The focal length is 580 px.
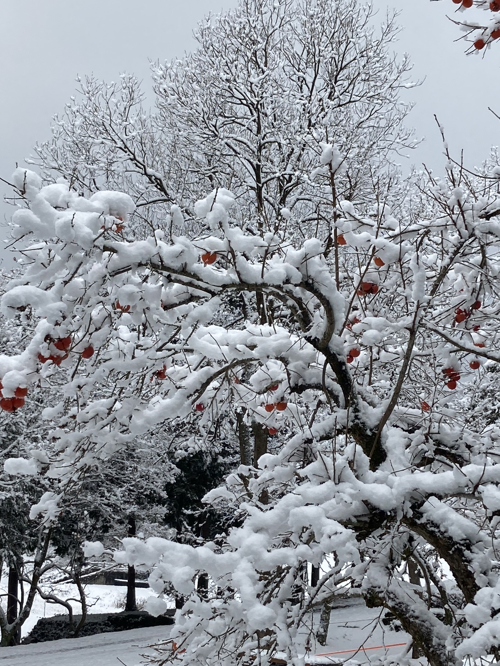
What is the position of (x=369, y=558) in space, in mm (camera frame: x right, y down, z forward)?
(664, 1255, 3197)

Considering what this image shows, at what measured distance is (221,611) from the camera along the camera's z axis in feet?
8.00

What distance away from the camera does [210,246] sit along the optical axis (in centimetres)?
269

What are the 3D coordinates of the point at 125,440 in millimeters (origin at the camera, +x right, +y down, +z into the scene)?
(-673, 580, 3108)

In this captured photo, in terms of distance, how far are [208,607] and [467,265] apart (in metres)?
2.37

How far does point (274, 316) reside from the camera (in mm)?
4336

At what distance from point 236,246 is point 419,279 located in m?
0.85

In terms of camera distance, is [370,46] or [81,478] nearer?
[81,478]

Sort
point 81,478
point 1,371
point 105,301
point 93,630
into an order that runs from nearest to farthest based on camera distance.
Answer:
point 1,371 → point 105,301 → point 81,478 → point 93,630

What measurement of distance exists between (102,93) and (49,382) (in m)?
9.13

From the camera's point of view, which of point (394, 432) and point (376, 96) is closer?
point (394, 432)

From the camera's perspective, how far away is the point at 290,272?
277cm

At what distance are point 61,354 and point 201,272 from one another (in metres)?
0.72

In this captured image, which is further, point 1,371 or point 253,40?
point 253,40

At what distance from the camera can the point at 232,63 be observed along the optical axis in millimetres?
10754

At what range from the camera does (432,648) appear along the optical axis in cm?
302

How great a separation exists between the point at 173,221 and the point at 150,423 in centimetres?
113

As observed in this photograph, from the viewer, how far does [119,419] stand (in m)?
3.08

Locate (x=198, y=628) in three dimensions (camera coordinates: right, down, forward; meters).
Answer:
(-0.22, 1.28, 2.46)

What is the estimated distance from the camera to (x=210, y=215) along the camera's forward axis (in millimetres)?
2534

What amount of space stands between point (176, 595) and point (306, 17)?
425 inches

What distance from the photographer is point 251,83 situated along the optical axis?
10.5 metres

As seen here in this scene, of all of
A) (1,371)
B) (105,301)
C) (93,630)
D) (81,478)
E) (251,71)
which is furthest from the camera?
(93,630)
